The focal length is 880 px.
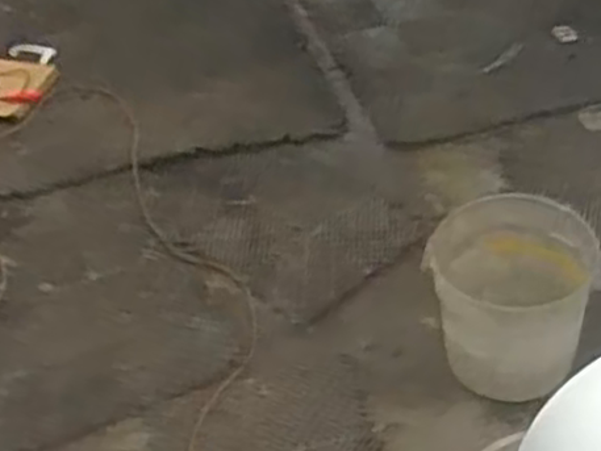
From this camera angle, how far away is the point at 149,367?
192.1cm

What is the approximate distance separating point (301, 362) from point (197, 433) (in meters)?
0.239

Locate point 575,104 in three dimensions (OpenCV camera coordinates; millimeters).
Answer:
(758, -342, 2387)

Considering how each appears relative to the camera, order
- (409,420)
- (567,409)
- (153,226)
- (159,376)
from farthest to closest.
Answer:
(153,226) > (159,376) > (409,420) > (567,409)

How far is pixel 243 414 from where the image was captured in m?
1.771

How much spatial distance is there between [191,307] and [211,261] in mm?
119

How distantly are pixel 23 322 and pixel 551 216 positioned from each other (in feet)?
3.724

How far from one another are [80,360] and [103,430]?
0.669 feet

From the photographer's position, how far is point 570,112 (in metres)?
2.384

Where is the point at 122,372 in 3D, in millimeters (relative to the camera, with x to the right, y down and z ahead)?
(-349, 305, 1923)

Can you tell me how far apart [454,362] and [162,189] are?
3.071 feet

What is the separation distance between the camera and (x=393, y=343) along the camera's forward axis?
72.54 inches

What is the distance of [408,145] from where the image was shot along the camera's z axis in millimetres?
2429

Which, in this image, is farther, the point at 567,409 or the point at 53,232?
the point at 53,232

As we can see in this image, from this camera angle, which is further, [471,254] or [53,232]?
[53,232]

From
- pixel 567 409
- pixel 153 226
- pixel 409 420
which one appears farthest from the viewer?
pixel 153 226

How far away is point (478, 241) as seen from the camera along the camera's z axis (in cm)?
181.3

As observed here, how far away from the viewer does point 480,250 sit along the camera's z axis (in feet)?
5.962

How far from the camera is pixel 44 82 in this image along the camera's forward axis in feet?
8.412

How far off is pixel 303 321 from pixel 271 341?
0.078 m

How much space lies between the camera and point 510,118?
240.4 centimetres

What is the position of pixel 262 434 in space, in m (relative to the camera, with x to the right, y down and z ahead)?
(-0.068, 0.401, 1.729)

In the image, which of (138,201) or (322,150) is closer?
(138,201)
